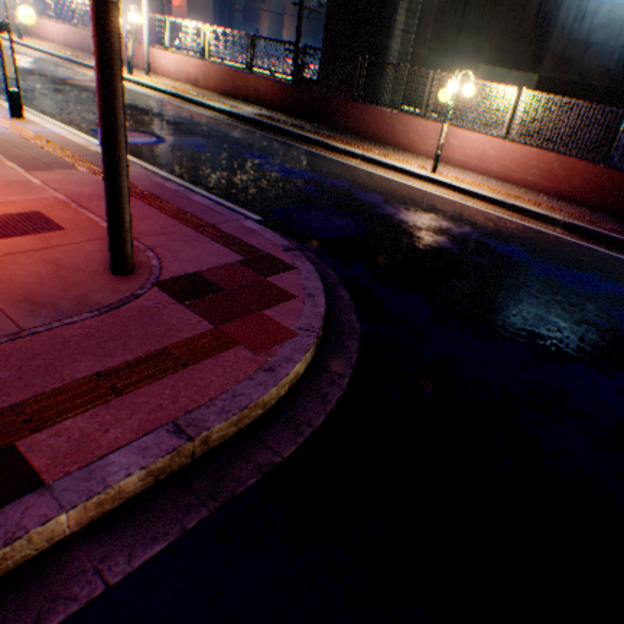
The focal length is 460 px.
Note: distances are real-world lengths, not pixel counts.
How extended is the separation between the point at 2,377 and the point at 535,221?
31.7ft

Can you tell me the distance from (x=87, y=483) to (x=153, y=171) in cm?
724

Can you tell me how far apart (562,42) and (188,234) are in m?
21.1

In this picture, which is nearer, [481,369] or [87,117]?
[481,369]

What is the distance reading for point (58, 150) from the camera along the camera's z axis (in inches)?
324

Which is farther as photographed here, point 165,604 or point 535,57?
point 535,57

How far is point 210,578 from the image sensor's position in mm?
2471

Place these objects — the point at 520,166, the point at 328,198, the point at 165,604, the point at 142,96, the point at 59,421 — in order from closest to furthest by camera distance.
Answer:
1. the point at 165,604
2. the point at 59,421
3. the point at 328,198
4. the point at 520,166
5. the point at 142,96

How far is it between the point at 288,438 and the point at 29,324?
7.30ft

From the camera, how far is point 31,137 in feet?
28.5

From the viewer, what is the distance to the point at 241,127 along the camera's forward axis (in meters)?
14.2

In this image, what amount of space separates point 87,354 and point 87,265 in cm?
155

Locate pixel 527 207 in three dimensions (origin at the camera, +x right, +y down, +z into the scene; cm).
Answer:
(486, -236, 986)

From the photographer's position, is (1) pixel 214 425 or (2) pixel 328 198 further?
(2) pixel 328 198

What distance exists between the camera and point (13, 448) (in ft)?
9.23

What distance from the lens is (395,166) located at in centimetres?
1174

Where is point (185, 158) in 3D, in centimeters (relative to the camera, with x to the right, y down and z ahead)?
(-258, -322, 995)

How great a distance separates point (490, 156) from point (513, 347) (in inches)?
344

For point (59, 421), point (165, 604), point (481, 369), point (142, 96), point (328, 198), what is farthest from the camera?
point (142, 96)

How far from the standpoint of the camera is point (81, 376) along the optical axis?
3.40 meters

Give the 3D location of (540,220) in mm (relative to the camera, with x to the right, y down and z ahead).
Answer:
(5049, -2021, 9631)

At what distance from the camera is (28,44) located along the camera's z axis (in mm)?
23787

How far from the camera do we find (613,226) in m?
9.53
